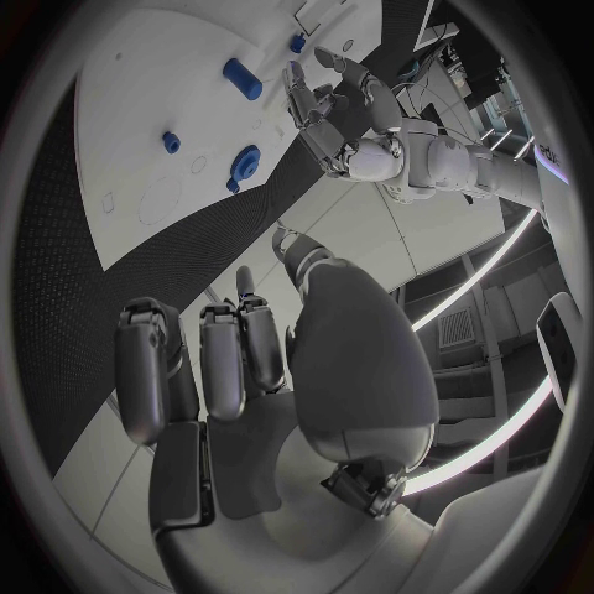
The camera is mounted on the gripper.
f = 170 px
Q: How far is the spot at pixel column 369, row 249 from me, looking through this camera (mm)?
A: 1028mm
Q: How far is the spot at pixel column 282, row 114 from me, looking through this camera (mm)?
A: 210mm
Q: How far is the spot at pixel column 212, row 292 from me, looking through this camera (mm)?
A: 1008mm
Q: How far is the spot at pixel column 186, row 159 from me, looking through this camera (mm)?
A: 144mm
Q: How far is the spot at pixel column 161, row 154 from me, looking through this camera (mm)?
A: 109mm
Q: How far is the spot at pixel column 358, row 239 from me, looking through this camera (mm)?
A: 1033mm
